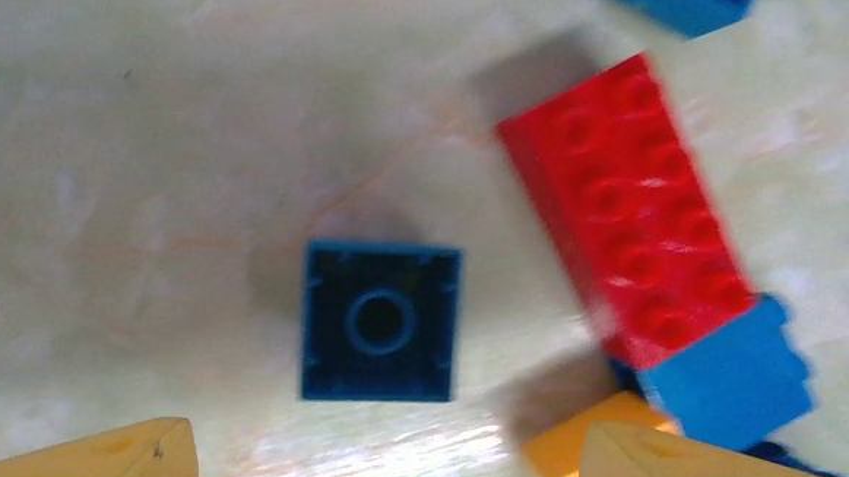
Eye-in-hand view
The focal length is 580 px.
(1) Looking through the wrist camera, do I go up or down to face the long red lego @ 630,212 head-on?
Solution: up
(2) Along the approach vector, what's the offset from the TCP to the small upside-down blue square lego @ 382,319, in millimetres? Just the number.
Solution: 29
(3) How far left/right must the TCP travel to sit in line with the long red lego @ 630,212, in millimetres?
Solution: right: 52
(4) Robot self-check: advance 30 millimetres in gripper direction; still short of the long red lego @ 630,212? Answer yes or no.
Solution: yes
